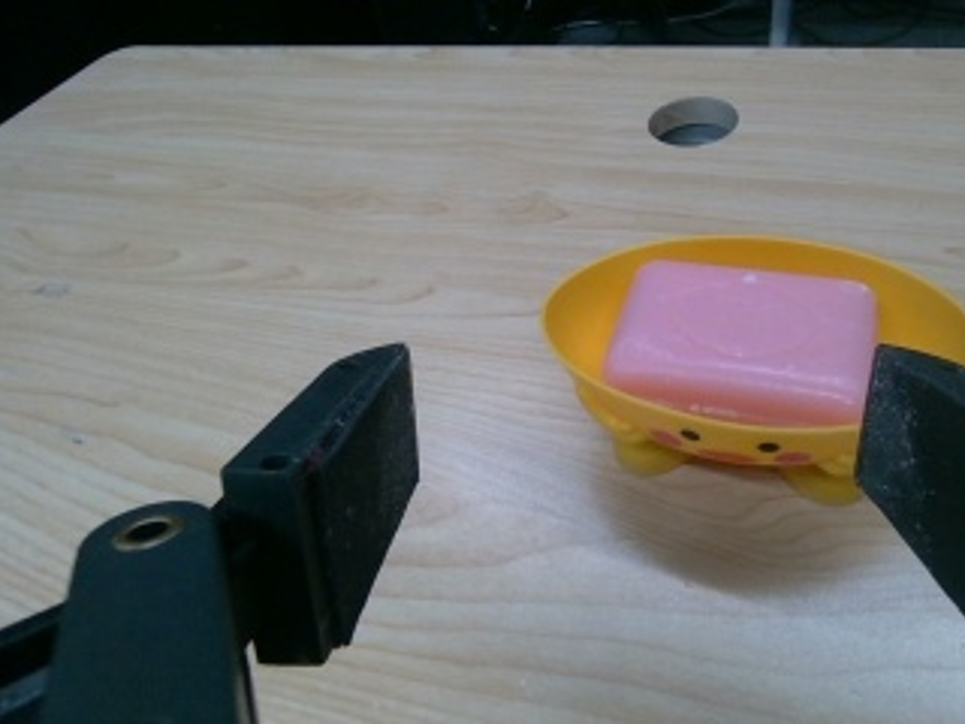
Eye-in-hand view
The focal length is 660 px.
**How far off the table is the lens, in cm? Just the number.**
20.5

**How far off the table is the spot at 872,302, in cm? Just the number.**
5.2

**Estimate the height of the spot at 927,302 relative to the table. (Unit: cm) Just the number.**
5.2

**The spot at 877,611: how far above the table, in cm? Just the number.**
0.0

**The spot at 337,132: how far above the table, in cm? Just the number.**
0.0

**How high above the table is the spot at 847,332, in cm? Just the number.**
5.4

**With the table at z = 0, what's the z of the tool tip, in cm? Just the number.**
11.3

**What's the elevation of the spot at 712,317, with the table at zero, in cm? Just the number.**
5.5

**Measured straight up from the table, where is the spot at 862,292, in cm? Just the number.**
5.3

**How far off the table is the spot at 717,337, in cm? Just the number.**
5.5

